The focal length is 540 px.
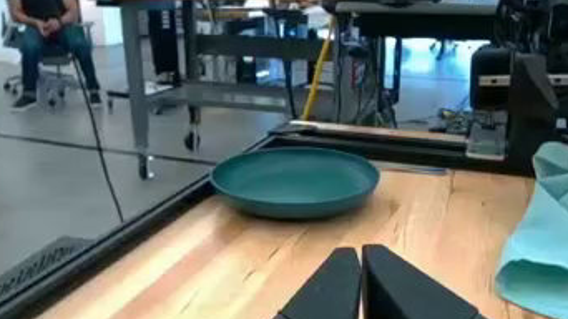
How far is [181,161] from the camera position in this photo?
3.274 metres

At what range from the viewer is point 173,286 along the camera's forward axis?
17.88 inches

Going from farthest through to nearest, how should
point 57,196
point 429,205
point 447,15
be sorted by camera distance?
point 57,196 → point 447,15 → point 429,205

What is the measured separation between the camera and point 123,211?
2636 millimetres

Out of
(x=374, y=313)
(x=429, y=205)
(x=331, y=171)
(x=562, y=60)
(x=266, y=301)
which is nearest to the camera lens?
(x=374, y=313)

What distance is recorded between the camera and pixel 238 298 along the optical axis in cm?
43.5

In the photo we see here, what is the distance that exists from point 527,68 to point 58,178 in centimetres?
297.2

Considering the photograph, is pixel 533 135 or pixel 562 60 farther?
pixel 533 135

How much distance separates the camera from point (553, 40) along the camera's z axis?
524 millimetres

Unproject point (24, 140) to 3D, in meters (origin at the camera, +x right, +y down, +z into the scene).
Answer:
(-1.765, -0.127, 3.762)

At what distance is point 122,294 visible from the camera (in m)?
0.444

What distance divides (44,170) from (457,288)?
317.8 cm

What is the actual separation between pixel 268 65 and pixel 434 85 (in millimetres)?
1514

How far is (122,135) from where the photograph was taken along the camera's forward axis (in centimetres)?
380.8

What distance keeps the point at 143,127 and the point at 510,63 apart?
2.756 m

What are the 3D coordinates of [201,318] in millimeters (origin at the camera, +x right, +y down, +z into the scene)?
(-62, 122, 411)

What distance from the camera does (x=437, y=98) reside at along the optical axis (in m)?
4.077

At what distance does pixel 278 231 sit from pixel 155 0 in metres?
2.497

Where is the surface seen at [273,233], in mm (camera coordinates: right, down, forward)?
(-10, 76, 549)

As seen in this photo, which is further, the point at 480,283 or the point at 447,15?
the point at 447,15

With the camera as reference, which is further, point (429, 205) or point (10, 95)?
point (10, 95)

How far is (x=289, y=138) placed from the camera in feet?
2.713

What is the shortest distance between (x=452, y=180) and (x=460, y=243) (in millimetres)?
180
